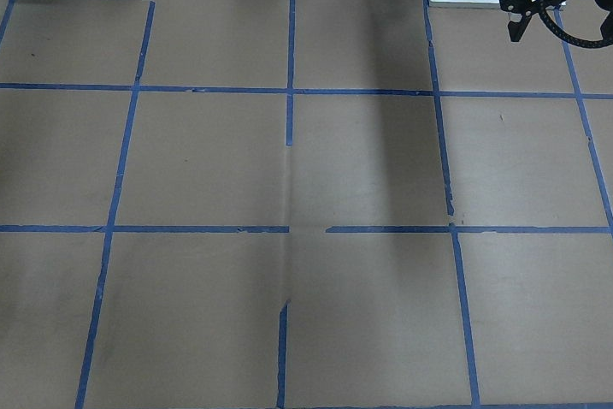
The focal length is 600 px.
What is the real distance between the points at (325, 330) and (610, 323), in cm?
38.5
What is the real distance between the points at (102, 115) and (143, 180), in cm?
14.0
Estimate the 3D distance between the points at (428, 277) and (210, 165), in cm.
36.0
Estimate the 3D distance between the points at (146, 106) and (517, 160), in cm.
58.9
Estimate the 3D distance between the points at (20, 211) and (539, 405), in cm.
74.8
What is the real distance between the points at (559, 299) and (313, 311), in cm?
34.0
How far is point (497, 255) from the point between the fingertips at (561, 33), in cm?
38.5
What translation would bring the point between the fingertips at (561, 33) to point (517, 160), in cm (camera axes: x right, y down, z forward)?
6.7, 13.3, 35.6
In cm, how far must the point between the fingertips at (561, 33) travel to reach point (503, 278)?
39.5
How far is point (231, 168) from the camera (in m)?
0.897
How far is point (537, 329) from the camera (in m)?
0.801
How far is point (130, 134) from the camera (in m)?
0.916
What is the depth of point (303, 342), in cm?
77.5
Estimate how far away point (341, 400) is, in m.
0.743
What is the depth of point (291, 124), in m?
0.940
